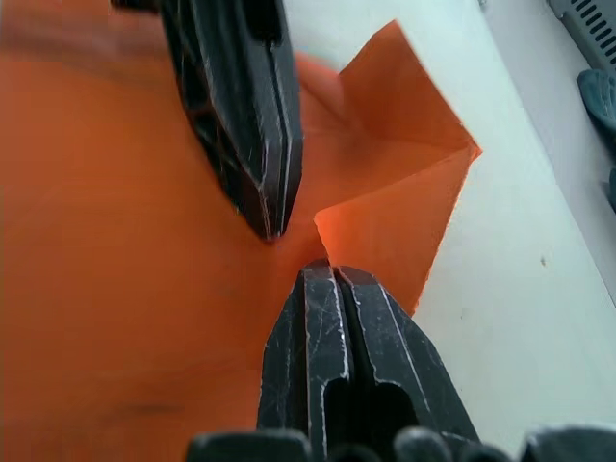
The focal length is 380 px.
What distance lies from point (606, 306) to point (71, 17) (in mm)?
296

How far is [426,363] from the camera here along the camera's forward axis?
0.06 meters

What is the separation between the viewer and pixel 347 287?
0.08 m

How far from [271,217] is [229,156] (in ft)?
0.07

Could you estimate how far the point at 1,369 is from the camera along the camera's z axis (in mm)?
79

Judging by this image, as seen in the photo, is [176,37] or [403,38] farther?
[403,38]

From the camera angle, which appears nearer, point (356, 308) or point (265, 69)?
point (356, 308)

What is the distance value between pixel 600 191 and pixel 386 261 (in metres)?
0.28

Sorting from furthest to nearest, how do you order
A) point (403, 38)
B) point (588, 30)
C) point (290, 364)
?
point (588, 30) > point (403, 38) > point (290, 364)

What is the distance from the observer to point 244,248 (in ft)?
0.37

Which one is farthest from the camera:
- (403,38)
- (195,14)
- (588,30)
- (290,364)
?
(588,30)

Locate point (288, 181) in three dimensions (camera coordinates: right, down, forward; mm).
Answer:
(-6, -13, 108)

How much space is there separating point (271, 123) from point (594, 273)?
235 mm

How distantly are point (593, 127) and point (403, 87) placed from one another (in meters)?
0.31

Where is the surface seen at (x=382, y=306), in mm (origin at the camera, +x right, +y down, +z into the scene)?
(14, 15, 72)

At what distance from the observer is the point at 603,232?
0.27 metres

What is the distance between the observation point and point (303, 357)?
0.06 meters

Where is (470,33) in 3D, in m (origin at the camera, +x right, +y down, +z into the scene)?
(0.124, -0.150, 0.286)

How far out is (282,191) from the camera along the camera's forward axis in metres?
0.11

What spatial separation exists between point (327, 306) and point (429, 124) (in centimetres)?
10.5

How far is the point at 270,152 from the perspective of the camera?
0.331 feet

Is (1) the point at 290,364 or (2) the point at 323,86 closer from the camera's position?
(1) the point at 290,364

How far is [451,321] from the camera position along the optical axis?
0.14 metres
